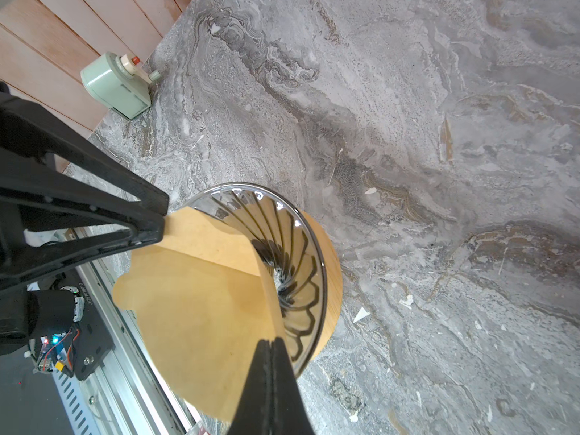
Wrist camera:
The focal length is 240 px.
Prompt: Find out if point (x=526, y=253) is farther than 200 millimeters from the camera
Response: Yep.

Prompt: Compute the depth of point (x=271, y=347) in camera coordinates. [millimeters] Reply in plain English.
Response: Seen from the camera, point (x=271, y=347) lies at a depth of 85 millimeters.

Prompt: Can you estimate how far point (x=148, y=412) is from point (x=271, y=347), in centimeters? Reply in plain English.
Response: The estimated distance from point (x=148, y=412) to point (x=271, y=347) is 35.4 centimeters.

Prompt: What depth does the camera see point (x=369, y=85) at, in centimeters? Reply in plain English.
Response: From where the picture was taken, point (x=369, y=85) is about 32.6 centimeters away.

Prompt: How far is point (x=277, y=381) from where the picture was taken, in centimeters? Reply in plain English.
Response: Point (x=277, y=381) appears at a camera distance of 7.1 centimeters.

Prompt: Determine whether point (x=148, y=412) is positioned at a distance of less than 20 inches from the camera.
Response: Yep.

